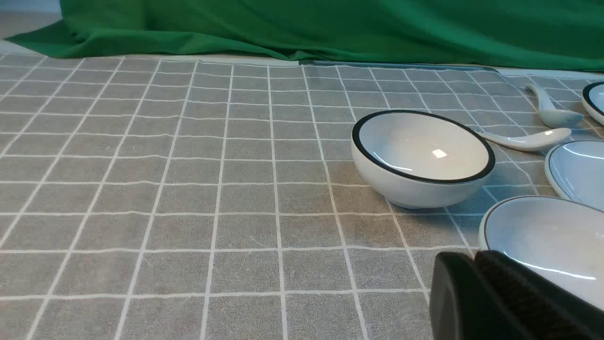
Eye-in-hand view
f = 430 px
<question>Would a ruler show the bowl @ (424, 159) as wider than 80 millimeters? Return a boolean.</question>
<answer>True</answer>
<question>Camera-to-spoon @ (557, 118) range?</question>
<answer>510 millimeters</answer>
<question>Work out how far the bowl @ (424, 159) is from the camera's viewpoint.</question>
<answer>370 millimeters</answer>
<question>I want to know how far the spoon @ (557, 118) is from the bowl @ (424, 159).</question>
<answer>247 millimeters</answer>
